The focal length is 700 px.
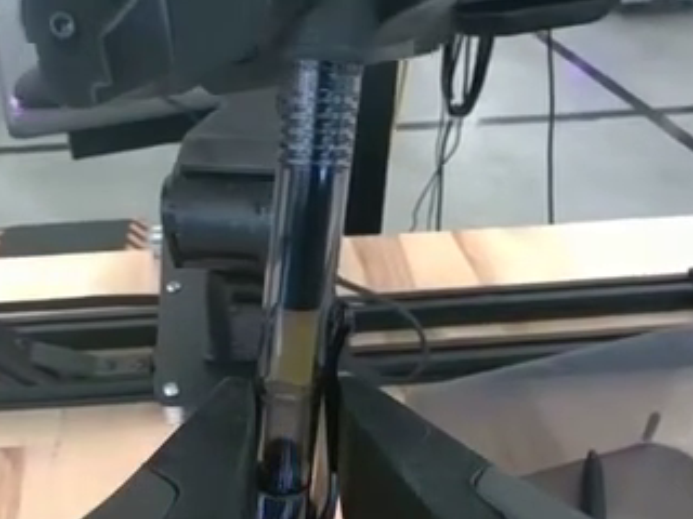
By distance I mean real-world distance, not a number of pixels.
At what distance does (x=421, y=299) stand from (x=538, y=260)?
0.418 feet

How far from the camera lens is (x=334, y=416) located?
0.099m

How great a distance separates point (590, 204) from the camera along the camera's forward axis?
8.576 ft

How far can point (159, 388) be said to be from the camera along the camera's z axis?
0.416m

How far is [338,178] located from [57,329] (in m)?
0.422

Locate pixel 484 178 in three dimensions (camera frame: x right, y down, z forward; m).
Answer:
(0.497, -0.301, 2.760)

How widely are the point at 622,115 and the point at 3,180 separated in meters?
2.634

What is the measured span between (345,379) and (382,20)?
0.050m

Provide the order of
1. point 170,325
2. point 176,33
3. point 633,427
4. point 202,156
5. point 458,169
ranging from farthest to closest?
point 458,169
point 170,325
point 633,427
point 202,156
point 176,33

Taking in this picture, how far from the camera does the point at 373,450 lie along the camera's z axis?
0.082 m

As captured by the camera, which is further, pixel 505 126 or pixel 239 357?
pixel 505 126

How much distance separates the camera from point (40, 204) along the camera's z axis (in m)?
2.498

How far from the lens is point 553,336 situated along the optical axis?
0.505 m

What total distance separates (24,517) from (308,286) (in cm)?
34.3

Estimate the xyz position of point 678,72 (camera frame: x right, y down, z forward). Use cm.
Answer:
(158.0, -90.3, 373.6)

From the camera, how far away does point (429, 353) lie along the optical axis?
18.76 inches

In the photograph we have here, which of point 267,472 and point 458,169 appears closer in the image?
point 267,472

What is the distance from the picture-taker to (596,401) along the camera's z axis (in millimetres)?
407

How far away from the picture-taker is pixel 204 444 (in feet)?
0.258

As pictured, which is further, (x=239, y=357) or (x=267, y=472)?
(x=239, y=357)

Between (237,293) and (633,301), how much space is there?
0.293 meters

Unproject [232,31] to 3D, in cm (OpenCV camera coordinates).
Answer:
(-1.4, -2.8, 8.6)

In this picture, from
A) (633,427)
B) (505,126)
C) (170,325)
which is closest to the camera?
(633,427)
